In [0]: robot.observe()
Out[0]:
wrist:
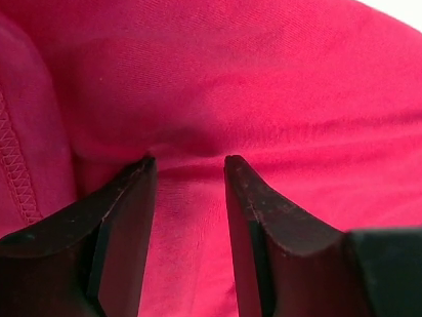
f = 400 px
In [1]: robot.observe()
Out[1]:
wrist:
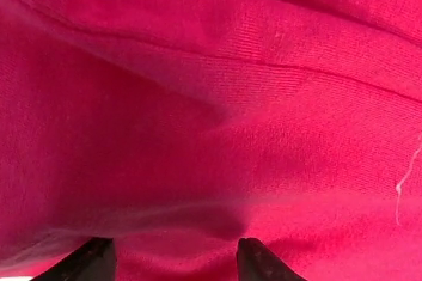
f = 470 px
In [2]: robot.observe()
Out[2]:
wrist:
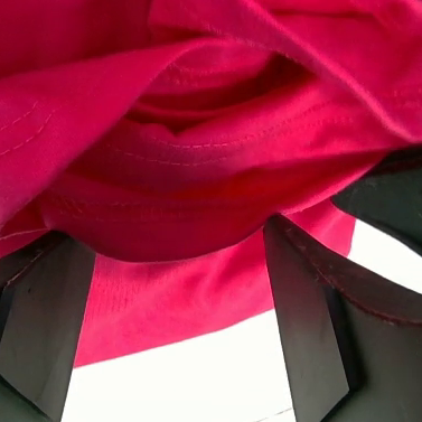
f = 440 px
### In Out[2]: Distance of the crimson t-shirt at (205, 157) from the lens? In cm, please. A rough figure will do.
It's 13 cm away.

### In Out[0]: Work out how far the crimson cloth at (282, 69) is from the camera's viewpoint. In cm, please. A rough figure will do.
15 cm or so.

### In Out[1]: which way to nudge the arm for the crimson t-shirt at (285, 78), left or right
I'd say right.

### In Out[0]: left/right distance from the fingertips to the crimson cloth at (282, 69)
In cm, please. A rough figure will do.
About 3 cm right.

